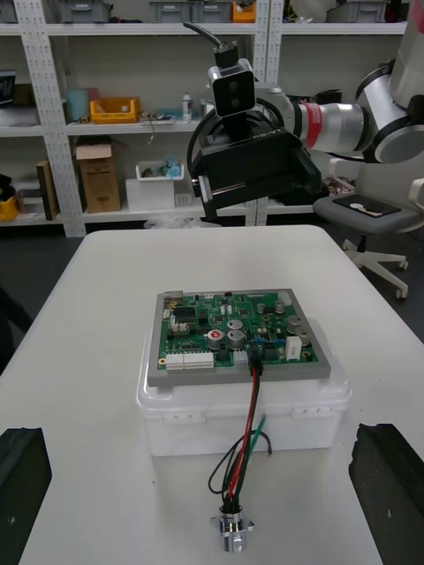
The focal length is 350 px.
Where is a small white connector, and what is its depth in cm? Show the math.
Position in the image: (293, 346)
Opposite edges: (293, 336), (293, 359)
Span in the image = 359 - 336 = 23 px
Physical span ≈ 2.5 cm
Distance = focal length * physical span / span in the image = 350 * 2.5 / 23 = 38.0 cm
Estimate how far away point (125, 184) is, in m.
2.502
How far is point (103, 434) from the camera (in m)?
0.468
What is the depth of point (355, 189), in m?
2.153
